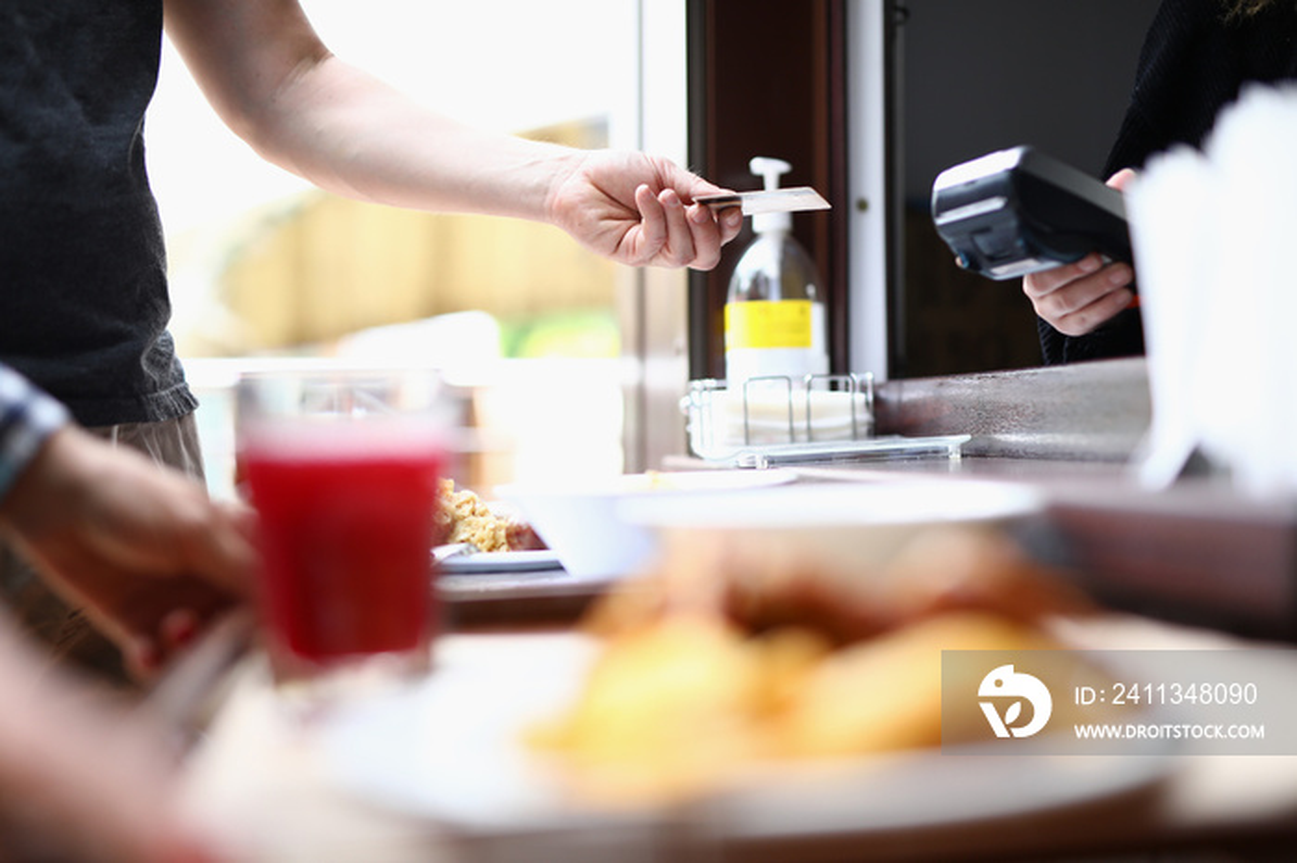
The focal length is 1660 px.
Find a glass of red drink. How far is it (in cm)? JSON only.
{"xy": [345, 513], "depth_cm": 58.3}
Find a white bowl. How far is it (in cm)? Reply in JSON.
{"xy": [603, 519], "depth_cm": 75.6}
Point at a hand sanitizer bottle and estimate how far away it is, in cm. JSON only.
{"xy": [773, 302], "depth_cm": 160.1}
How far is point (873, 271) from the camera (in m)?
1.853
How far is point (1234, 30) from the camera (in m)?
1.383
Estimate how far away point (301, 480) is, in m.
0.583
